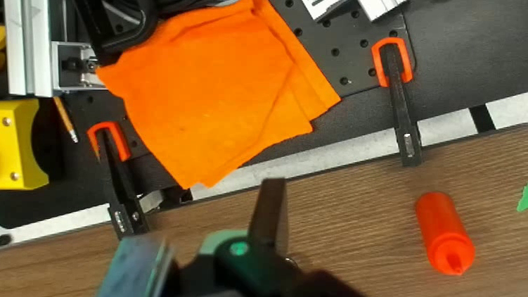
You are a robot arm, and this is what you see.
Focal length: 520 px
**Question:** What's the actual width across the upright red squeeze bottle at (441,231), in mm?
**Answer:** 34 mm

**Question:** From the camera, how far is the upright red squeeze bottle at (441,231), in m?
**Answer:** 0.389 m

